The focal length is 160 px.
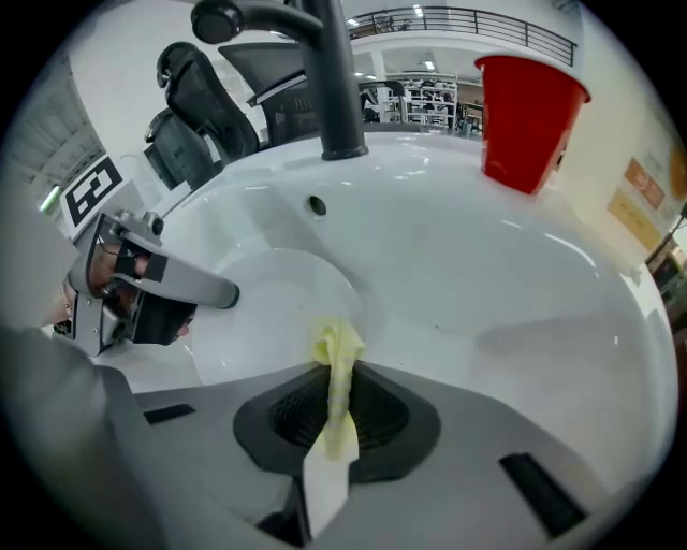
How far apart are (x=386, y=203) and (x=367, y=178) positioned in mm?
25

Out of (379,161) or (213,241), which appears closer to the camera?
(379,161)

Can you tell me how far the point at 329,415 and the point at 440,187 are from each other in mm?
169

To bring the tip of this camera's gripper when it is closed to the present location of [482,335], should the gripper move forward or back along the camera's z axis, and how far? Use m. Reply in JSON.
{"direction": "forward", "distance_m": 0.020}

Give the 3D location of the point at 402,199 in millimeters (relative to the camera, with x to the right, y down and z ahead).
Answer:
(37, -52, 94)

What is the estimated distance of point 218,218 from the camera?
0.722 feet

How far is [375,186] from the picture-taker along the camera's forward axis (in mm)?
102

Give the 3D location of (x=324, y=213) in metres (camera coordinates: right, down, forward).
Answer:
(-0.016, -0.058, 0.133)

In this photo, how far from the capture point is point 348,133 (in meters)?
0.11

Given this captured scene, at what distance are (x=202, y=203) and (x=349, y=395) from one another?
332 mm

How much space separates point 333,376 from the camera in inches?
3.81

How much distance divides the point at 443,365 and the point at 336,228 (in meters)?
0.16

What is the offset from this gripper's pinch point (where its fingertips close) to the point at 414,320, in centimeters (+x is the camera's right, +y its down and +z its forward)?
(7.9, -1.3, 4.8)

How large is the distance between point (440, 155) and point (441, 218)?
0.07 metres

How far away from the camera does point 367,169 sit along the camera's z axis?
107 millimetres

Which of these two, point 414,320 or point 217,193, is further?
point 217,193

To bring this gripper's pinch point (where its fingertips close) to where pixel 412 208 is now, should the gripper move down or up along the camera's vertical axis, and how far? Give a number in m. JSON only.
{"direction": "up", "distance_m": 0.099}

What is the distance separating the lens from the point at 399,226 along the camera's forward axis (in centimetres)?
10.8

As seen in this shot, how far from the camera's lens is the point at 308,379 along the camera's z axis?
81mm

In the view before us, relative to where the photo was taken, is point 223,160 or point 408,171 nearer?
point 408,171

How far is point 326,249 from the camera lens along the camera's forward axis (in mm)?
158

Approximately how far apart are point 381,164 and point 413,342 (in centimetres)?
16.1

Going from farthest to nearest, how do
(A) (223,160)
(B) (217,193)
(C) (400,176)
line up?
(A) (223,160)
(B) (217,193)
(C) (400,176)

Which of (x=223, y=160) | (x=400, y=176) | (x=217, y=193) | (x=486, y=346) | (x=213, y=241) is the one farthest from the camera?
(x=223, y=160)

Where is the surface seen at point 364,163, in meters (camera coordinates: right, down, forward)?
(0.017, -0.094, 0.113)

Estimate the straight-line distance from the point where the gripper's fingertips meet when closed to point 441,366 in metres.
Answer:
0.11

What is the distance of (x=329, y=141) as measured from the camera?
0.379ft
